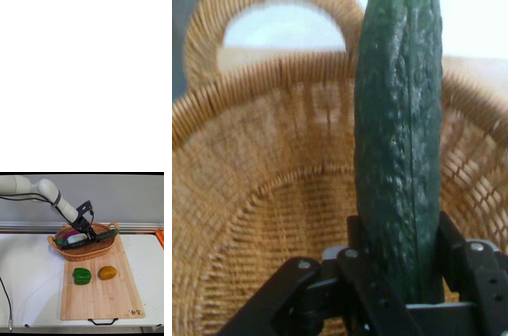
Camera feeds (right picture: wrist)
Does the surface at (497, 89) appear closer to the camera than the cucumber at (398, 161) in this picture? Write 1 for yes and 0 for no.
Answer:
0
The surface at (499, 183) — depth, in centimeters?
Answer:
Somewhere near 24.4 cm.
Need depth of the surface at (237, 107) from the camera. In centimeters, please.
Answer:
The camera is 25.8 cm from the surface at (237, 107).
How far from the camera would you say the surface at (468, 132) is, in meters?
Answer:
That's 0.246 m.
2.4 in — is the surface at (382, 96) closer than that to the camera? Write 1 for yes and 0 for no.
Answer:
0
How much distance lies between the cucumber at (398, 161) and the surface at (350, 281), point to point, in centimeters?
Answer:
approx 4.8 cm
